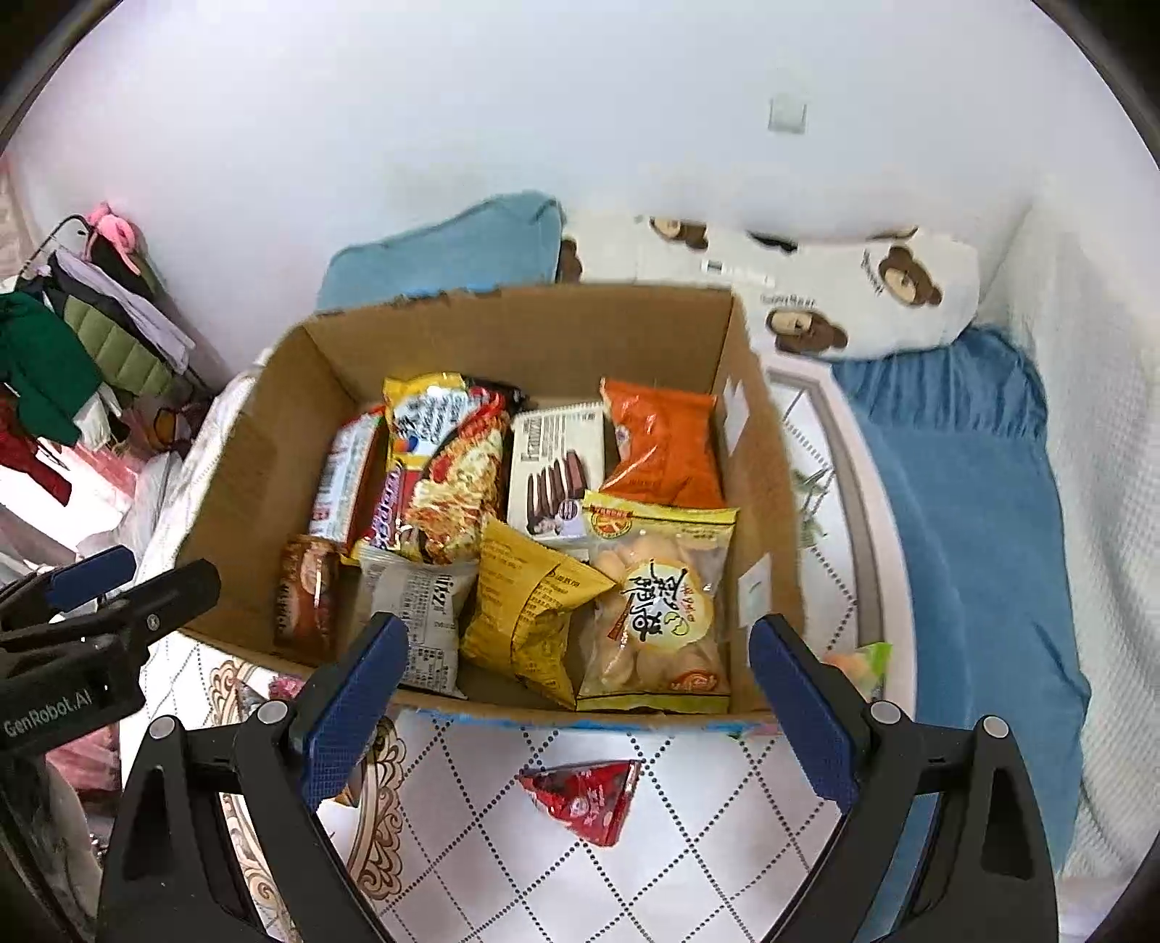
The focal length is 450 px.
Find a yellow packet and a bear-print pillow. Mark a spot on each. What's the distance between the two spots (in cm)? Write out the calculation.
Yellow packet: pixel (529, 590), depth ≈ 20.9 cm
Bear-print pillow: pixel (884, 296), depth ≈ 64.1 cm
Gap in the image plane ≈ 73.8 cm
Depth gap = 64.1 − 20.9 = 43.2 cm
Distance = √(gap in the image plane² + depth gap²) = √(73.8² + 43.2²) = 85.5 cm
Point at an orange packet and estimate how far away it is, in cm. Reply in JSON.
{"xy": [662, 427], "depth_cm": 25.8}
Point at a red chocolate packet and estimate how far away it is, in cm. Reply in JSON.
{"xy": [565, 797], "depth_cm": 17.8}
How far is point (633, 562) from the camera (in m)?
0.22
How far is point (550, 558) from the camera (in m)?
0.22
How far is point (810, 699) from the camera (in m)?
0.07
